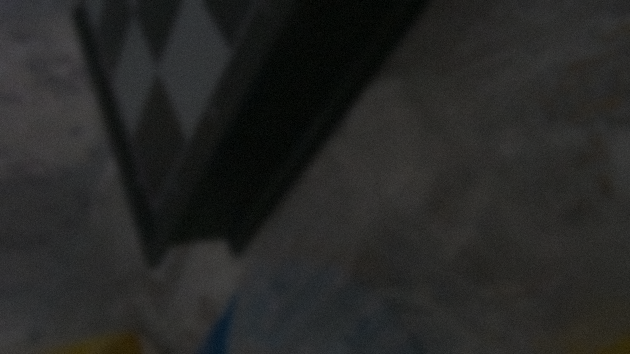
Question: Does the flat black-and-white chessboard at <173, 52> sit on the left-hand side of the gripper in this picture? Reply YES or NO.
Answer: YES

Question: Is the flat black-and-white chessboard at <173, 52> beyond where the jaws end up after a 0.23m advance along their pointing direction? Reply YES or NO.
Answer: NO

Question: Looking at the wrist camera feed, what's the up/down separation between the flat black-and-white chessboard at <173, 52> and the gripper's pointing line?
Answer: That's 0.052m up, gripper frame.

